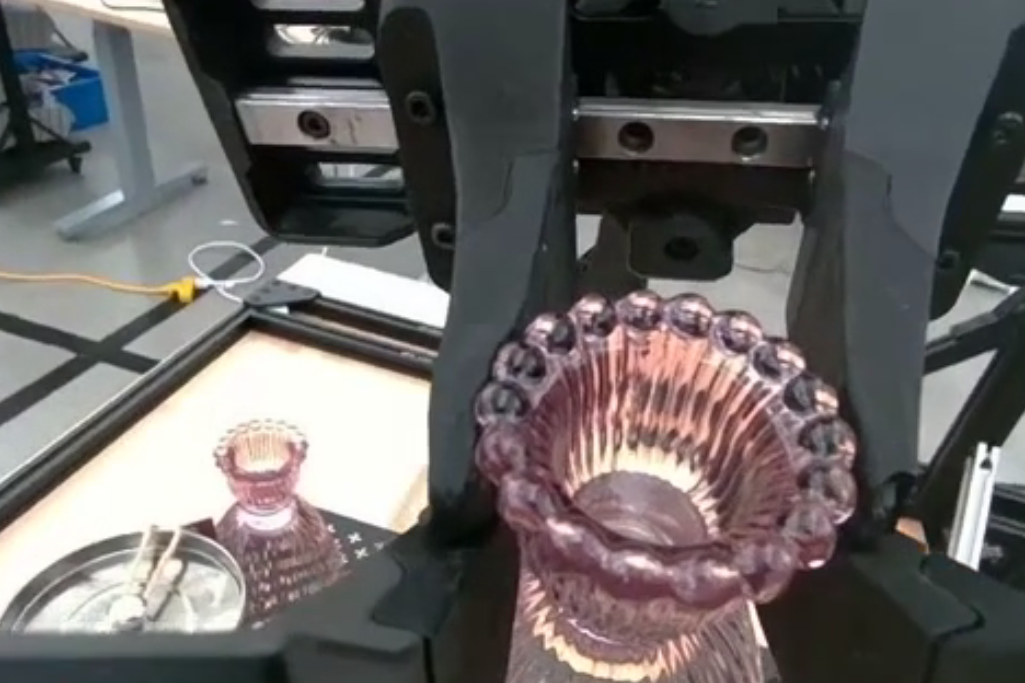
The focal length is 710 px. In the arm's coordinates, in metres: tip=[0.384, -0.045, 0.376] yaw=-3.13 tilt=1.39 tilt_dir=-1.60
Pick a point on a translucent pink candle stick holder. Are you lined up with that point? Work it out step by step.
Translucent pink candle stick holder: pixel (662, 467)
Where the gripper would land if lowered vertically: (638, 499)
Gap right in the image ≈ 0.000 m
Gap up in the image ≈ -0.008 m (measured parallel to the ground, though from here the point appears above the landing spot)
Image right, in the arm's axes = (cos(yaw), sin(yaw)) = (cos(-3.13), sin(-3.13)) = (-1.000, -0.012)
Image up, in the arm's axes = (-sin(yaw), cos(yaw)) = (0.012, -1.000)
Move = gap right × image right + gap up × image up = 0.000 × (-1.000, -0.012) + (-0.008) × (0.012, -1.000) = (0.000, 0.008) m
Target = tip + move = (0.384, -0.045) + (0.000, 0.008) = (0.384, -0.037) m
Distance to move = √(0.000² + 0.008²) = 0.008 m
Lined up (within 0.02 m)? 0.008 < 0.02, so yes
